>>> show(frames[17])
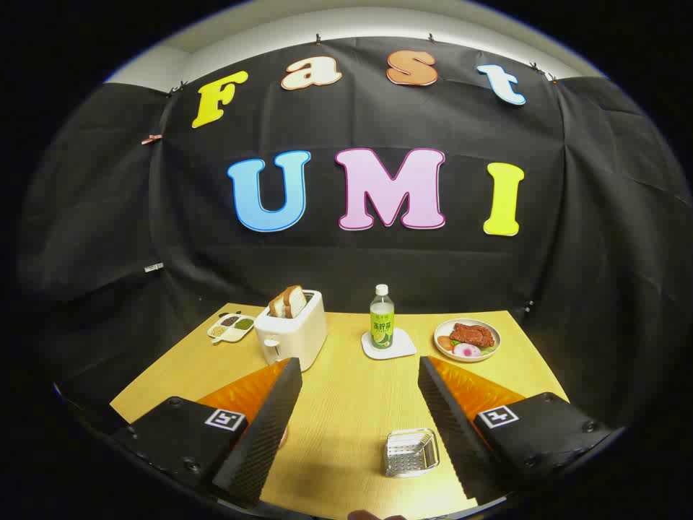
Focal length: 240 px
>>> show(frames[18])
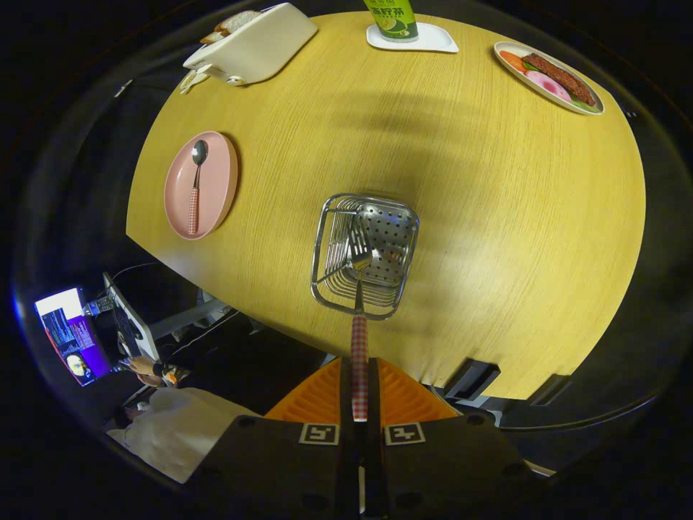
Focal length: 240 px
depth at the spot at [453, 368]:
26.3 centimeters
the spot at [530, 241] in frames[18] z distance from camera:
21.0 centimeters
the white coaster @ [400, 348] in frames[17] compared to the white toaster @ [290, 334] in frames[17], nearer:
The white toaster
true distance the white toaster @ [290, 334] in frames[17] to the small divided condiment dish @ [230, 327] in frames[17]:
38.8 centimeters
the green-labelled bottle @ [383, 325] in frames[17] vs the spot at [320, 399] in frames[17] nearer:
The spot at [320, 399] in frames[17]
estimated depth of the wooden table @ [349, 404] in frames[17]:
42.0 centimeters
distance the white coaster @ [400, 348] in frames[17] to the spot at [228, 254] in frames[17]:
77.9 centimeters
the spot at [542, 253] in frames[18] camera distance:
20.6 centimeters
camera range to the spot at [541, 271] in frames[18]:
21.0 centimeters
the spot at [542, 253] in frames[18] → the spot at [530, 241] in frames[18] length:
2.4 centimeters
